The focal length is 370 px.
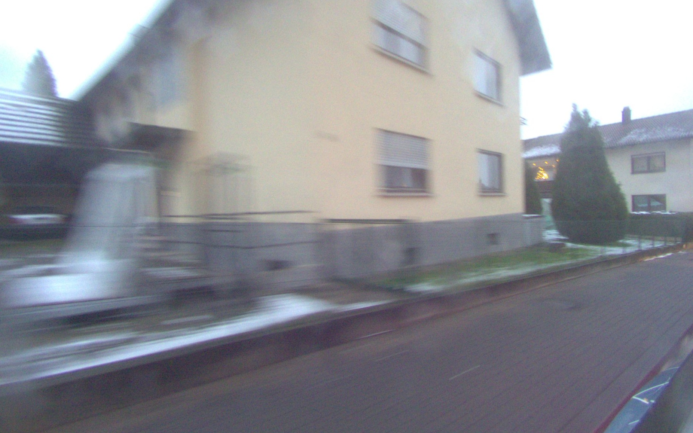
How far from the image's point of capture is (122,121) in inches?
549

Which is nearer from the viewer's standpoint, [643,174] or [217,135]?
[217,135]

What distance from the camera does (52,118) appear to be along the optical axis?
599 inches

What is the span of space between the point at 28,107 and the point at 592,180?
903 inches

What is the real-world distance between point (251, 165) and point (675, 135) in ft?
93.8

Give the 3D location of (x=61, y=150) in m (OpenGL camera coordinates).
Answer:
(-12.15, 2.73, -15.84)

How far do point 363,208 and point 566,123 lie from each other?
13.0 meters

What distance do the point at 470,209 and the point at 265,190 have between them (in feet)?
19.3

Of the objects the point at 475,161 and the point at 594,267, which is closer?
the point at 594,267

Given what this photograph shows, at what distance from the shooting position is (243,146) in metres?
7.90

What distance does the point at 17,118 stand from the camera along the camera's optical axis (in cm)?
1427

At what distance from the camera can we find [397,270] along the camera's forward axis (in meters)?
7.67

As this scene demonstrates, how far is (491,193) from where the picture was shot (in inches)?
449

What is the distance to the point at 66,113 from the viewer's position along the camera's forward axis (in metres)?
15.8

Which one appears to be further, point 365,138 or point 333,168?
point 365,138

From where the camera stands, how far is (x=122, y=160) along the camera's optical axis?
1353 centimetres

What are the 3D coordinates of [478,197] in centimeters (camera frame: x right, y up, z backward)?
(384, 52, -1076)

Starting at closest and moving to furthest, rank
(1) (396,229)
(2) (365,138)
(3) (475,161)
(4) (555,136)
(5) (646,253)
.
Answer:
(2) (365,138)
(1) (396,229)
(3) (475,161)
(5) (646,253)
(4) (555,136)

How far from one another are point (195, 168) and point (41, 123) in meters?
10.6

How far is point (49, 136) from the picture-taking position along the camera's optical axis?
14.5m

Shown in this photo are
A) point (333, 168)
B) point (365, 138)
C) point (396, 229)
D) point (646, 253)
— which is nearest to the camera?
point (333, 168)

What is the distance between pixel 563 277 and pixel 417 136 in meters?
4.23

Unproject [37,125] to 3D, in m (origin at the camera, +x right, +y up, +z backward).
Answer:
(-12.08, 3.43, -14.50)
